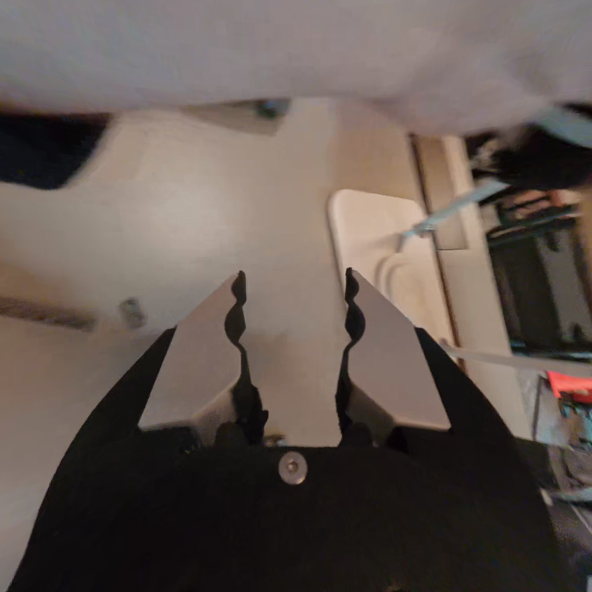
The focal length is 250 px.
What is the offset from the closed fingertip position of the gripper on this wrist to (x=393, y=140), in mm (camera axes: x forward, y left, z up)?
(172, -127, 188)

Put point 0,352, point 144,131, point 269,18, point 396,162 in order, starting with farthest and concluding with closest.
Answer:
point 396,162
point 144,131
point 0,352
point 269,18

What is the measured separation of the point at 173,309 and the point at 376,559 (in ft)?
0.496

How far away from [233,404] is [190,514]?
0.028m

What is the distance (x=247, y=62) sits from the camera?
41 mm

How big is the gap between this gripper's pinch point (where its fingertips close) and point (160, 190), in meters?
0.105

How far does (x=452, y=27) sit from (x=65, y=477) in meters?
0.106

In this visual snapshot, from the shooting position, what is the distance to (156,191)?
0.161m

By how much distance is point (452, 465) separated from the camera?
0.176 ft

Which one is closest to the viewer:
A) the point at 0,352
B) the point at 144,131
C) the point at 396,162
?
the point at 0,352

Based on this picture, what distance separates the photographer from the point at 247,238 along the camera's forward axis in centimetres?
19.1

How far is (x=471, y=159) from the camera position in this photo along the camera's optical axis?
87.9 centimetres

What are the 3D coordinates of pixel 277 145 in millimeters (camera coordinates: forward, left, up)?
(220, 16, 134)

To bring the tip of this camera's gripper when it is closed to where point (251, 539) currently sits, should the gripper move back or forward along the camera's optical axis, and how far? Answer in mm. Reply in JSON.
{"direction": "back", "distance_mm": 112}

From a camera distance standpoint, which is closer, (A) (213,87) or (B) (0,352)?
(A) (213,87)

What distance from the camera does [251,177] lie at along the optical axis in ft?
0.659

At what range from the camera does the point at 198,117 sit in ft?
0.603

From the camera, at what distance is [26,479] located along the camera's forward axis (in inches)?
4.41

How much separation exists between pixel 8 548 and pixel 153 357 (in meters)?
0.122

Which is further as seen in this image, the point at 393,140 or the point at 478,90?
the point at 393,140

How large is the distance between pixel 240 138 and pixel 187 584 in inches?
9.36

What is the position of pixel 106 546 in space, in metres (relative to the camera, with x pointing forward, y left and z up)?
(0.040, 0.030, -0.040)

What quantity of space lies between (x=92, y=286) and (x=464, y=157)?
57.1cm

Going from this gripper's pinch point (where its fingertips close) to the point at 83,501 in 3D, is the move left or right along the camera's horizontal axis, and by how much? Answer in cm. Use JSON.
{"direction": "left", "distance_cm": 4.1}

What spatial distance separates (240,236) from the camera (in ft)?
0.618

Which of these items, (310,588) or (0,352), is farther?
(0,352)

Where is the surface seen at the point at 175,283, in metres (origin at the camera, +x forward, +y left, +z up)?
(0.159, 0.077, 0.008)
